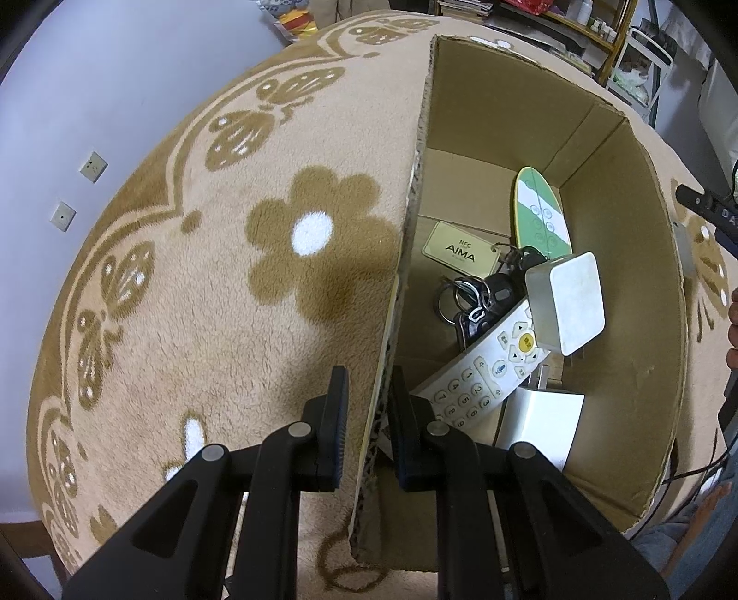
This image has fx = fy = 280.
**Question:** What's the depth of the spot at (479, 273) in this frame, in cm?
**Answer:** 17.9 centimetres.

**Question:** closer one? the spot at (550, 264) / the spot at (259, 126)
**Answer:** The spot at (550, 264).

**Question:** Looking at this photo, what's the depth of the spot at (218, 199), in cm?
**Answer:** 21.6 centimetres.

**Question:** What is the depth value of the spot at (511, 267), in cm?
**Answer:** 17.2 centimetres.

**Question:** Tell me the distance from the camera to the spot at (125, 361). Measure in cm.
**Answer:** 17.9 centimetres.

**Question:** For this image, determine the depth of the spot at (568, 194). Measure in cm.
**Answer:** 18.5 centimetres.

